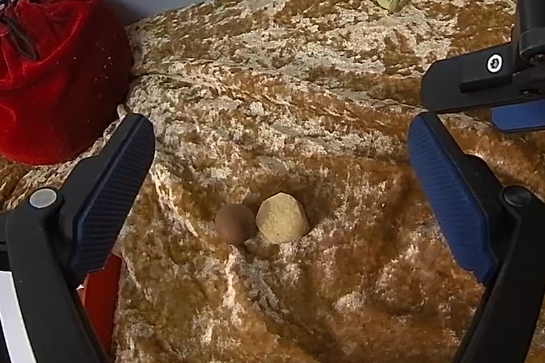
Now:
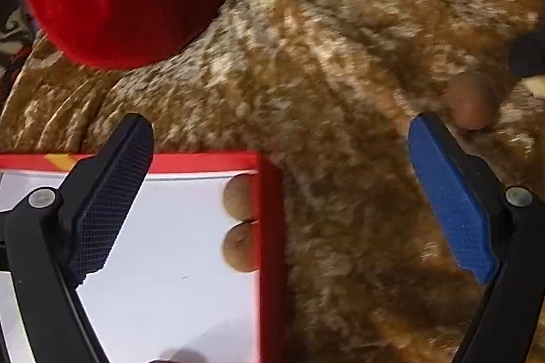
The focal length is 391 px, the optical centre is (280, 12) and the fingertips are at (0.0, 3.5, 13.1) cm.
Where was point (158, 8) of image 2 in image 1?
[52, 127]
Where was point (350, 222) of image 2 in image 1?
[156, 302]
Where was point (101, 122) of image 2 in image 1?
[13, 201]
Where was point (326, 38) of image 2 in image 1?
[158, 170]
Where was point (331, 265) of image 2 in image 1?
[138, 328]
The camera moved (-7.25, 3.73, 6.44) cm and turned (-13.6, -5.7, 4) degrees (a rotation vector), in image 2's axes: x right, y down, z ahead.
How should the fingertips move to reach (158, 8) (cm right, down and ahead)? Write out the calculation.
In image 1: (52, 127)
Lens distortion: too large to triangulate
Depth ≈ 21.6 cm
Right of the camera ≈ -7.0 cm
Down from the camera ≈ -0.2 cm
Offset = (right, down, depth) - fingertips = (-7.0, -0.2, 21.6) - (0.0, 3.5, 13.1) = (-7.0, -3.7, 8.5) cm
Is that point where the fingertips would close? no
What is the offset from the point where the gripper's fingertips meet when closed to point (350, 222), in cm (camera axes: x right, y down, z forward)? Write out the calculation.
In image 1: (156, 302)
Lens distortion: too large to triangulate
Depth ≈ 14.8 cm
Right of the camera ≈ 3.0 cm
Down from the camera ≈ 9.0 cm
Offset = (right, down, depth) - fingertips = (3.0, 9.0, 14.8) - (0.0, 3.5, 13.1) = (3.0, 5.5, 1.7) cm
Is that point where the fingertips would close? no
